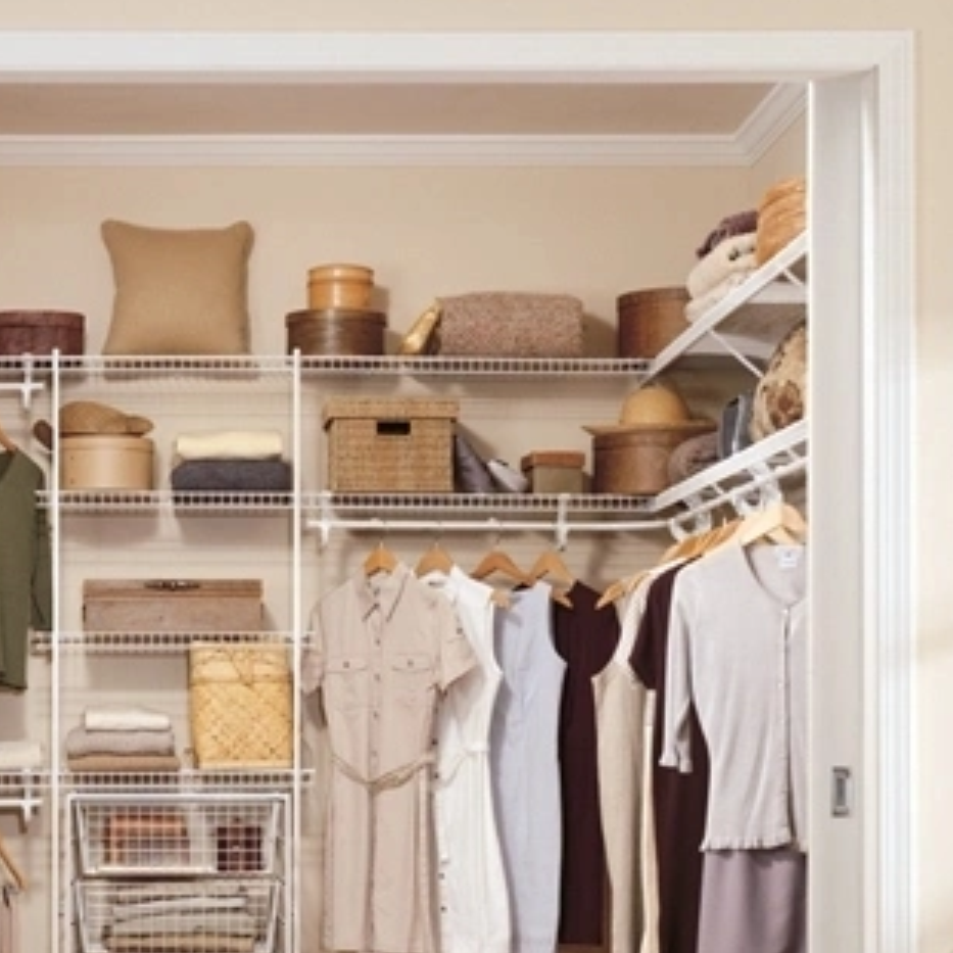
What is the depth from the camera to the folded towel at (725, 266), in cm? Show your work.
Edges: (686, 282), (754, 251)
Real size parallel to the image plane: about 17.1 cm
Size in the image = sqrt((754 - 686)^2 + (282 - 251)^2) = 75 px
Focal length: about 2450 px
Distance = focal length * real size / size in the image = 2450 * 17.1 / 75 = 558.6 cm
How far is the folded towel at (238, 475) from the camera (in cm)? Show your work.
Edges: (170, 475), (292, 475)
Real size parallel to the image plane: about 31.8 cm
Size in the image = 292 - 170 = 122 px
Distance = focal length * real size / size in the image = 2450 * 31.8 / 122 = 638.6 cm
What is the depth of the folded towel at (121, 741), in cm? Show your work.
Edges: (65, 742), (176, 744)
Real size parallel to the image plane: about 28.3 cm
Size in the image = sqrt((176 - 65)^2 + (744 - 742)^2) = 111 px
Distance = focal length * real size / size in the image = 2450 * 28.3 / 111 = 624.6 cm
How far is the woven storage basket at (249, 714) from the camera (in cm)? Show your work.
Edges: (242, 641), (242, 771)
Real size parallel to the image plane: about 33.2 cm
Size in the image = 771 - 641 = 130 px
Distance = focal length * real size / size in the image = 2450 * 33.2 / 130 = 625.7 cm
